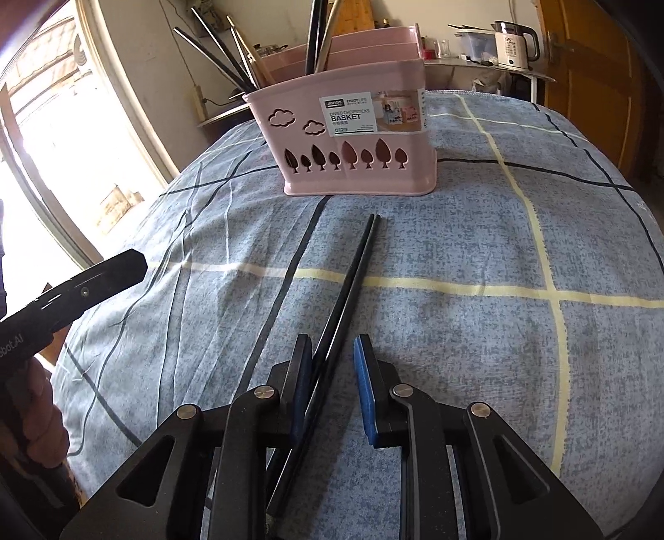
The point at (x=409, y=290) sits 138 mm from the camera.
Subtracting the depth of the point at (x=345, y=493) from that of the point at (x=277, y=322) gives 66 mm.
distance from the point at (x=422, y=352) to the point at (x=158, y=101) is roughly 1531 mm
